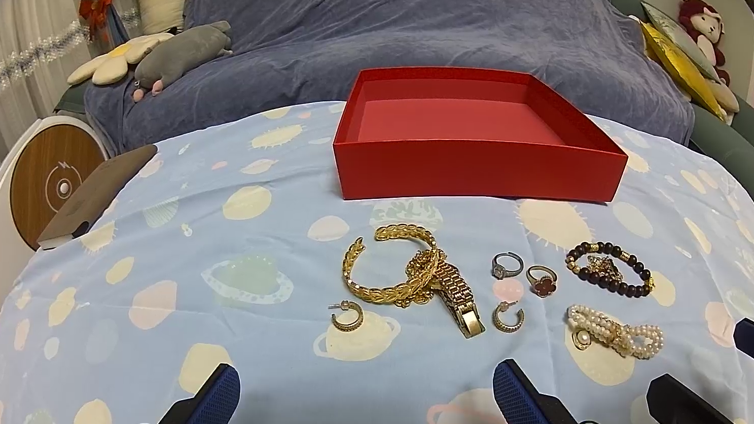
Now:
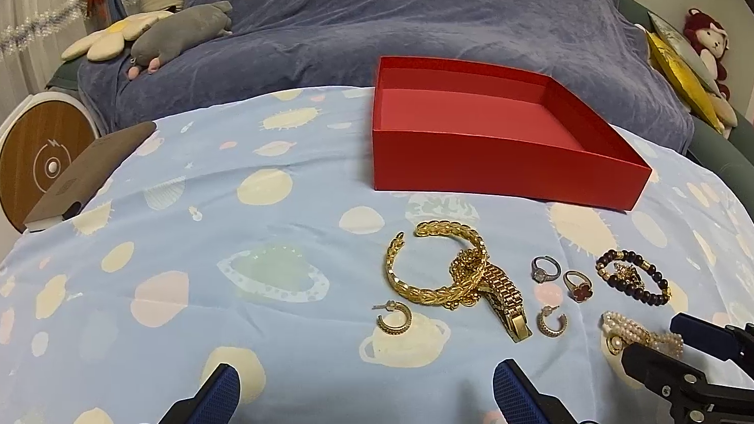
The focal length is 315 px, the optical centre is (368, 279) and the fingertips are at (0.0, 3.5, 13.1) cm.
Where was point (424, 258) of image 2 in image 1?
[384, 260]
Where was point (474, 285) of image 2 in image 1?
[424, 283]
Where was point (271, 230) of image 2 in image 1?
[249, 242]
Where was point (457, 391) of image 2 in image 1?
[403, 384]
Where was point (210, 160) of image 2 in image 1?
[203, 180]
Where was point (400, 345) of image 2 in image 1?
[351, 341]
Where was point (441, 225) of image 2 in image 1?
[399, 228]
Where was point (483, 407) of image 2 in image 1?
[428, 400]
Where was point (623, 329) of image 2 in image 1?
[589, 322]
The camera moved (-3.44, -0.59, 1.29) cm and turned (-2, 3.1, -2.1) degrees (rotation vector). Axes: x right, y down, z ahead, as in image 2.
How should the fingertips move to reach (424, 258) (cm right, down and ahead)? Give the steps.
Match in image 1: (384, 260)
Lens distortion: small
Corrected for the turn = (384, 260) rotated by (2, -3.1, 2.1) degrees = (368, 249)
Disparity in x = 368 − 424 = -56 px
Pixels from centre = 368 − 368 = 0 px
Depth = (focal length × move right − pixels from centre × move ahead) / disparity = (315 × (-3.44) − 0 × 1.29) / (-56) = (-1083.6 − 0) / (-56) = -1083.6 / (-56) = 19.3 cm
Right of the camera = (x − centre x) × depth / focal length = (424 − 368) × 19.3 / 315 = 3.4 cm
Down from the camera = (y − centre y) × depth / focal length = (258 − 279) × 19.3 / 315 = -1.3 cm
Offset = (right, down, depth) − fingertips = (3.4, -1.3, 19.3) − (0.0, 3.5, 13.1) = (3.4, -4.8, 6.2) cm
If I closed now, would that point be between the fingertips? no
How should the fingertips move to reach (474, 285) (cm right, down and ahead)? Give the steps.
Match in image 1: (424, 283)
Lens distortion: small
Corrected for the turn = (424, 283) rotated by (2, -3.1, 2.1) degrees = (407, 274)
Disparity in x = 407 − 474 = -67 px
Pixels from centre = 407 − 368 = 39 px
Depth = (focal length × move right − pixels from centre × move ahead) / disparity = (315 × (-3.44) − 39 × 1.29) / (-67) = (-1083.6 − 50.31) / (-67) = -1133.91 / (-67) = 16.9 cm
Right of the camera ≈ 5.9 cm
Down from the camera ≈ 0.3 cm
Offset = (right, down, depth) − fingertips = (5.9, 0.3, 16.9) − (0.0, 3.5, 13.1) = (5.9, -3.2, 3.8) cm
If I closed now, would that point be between the fingertips? no
